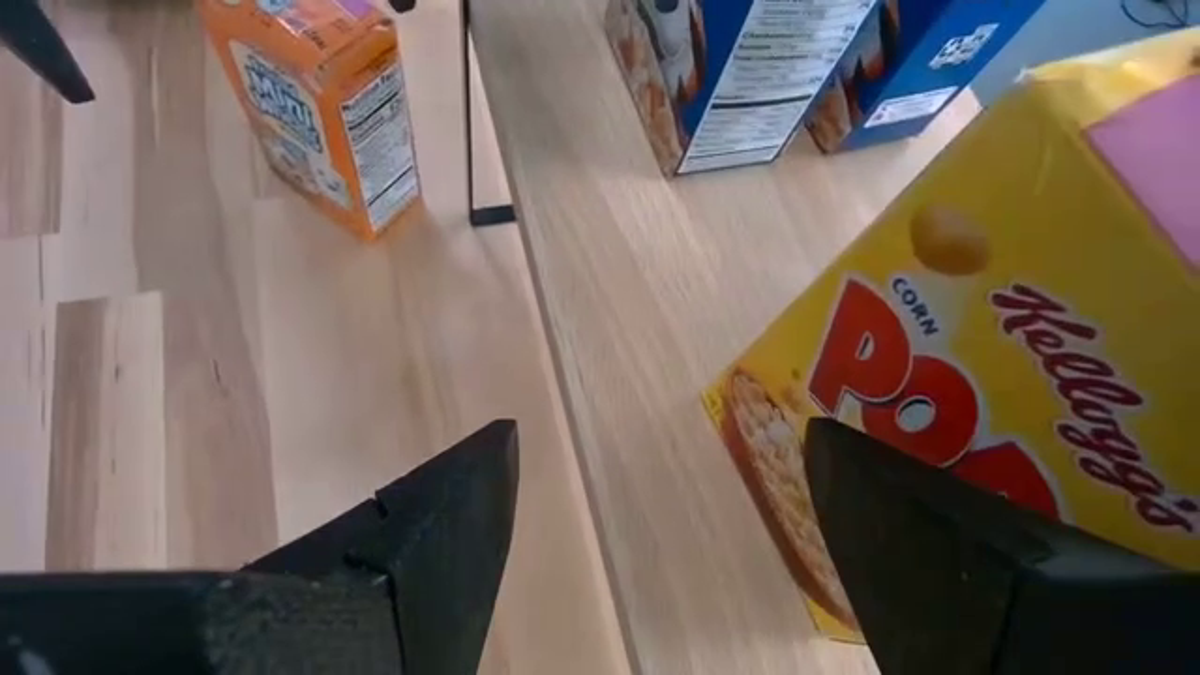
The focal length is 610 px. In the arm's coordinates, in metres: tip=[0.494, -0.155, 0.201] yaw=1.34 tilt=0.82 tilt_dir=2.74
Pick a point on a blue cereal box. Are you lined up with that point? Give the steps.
Blue cereal box: at (726, 62)
Going straight down, the gripper lands at: (613, 500)
Offset right in the image ≈ 0.019 m
Offset up in the image ≈ 0.101 m
Image right, in the arm's axes = (cos(yaw), sin(yaw)) = (cos(1.34), sin(1.34)) = (0.229, 0.973)
Image up, in the arm's axes = (-sin(yaw), cos(yaw)) = (-0.973, 0.229)
Move = offset right × image right + offset up × image up = 0.019 × (0.229, 0.973) + 0.101 × (-0.973, 0.229) = (-0.094, 0.042) m
Target = tip + move = (0.494, -0.155) + (-0.094, 0.042) = (0.400, -0.113) m
Length of the move = √((-0.094)² + 0.042²) = 0.103 m
Lined up (within 0.02 m)? 0.103 ≥ 0.02, so no
